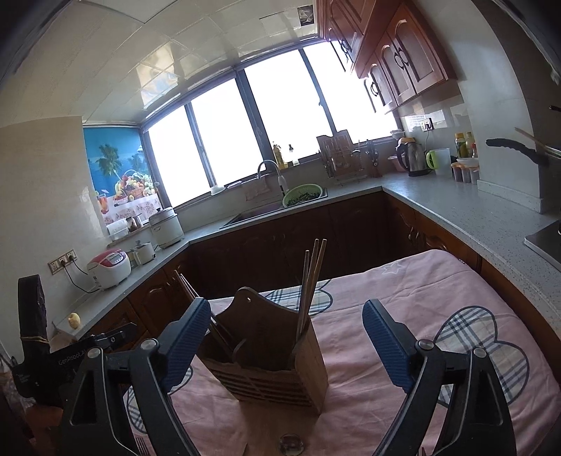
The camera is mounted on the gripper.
1. Camera-to-pixel column 203, row 101 range in centimeters? A rough figure will do. Spell it out.
one hundred seventy-two centimetres
2. So how far away from us is pixel column 406, row 129 in this picture in centimeters? A rough figure will do. Spell it out.
one hundred sixty centimetres
3. distance from camera to pixel column 329, row 220 in centimeters? A rough figure will do. Spell it out.
one hundred thirty-five centimetres
4. Estimate the real-world distance between pixel column 373, row 96 and pixel column 329, row 220. Give it in centimeters. A rough figure will do. Spell it out.
one hundred fourteen centimetres
